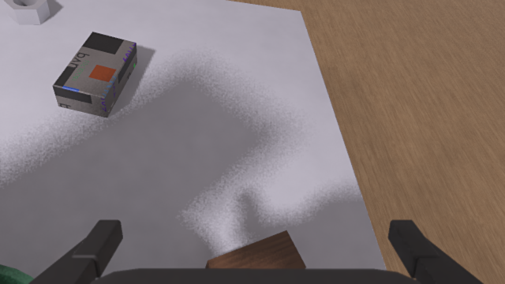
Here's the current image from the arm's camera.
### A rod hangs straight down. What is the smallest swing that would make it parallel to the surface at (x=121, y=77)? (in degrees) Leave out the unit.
1

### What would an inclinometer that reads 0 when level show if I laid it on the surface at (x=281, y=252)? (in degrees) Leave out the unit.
0

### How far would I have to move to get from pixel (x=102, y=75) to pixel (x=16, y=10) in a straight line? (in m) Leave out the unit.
0.126

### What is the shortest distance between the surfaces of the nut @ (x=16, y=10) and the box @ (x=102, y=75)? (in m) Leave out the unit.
0.066

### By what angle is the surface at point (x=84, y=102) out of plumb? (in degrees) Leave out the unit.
0

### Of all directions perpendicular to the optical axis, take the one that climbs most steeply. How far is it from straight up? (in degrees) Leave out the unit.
50

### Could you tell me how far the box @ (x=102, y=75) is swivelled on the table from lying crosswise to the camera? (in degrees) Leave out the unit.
83

